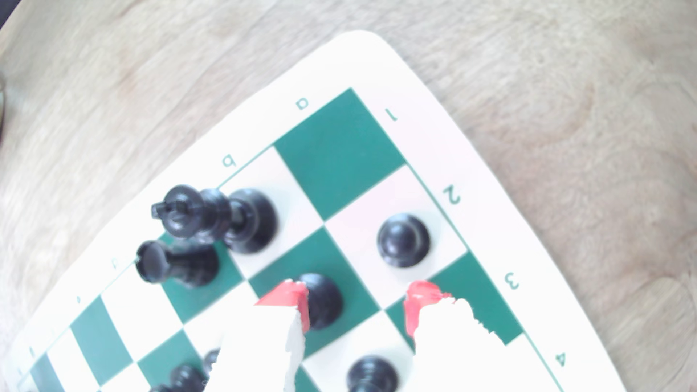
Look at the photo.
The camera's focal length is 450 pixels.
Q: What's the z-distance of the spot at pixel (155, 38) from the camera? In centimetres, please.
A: 18.6 cm
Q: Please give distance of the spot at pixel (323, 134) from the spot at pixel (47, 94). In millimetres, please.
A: 191 mm
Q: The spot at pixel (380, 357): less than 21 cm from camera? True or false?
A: true
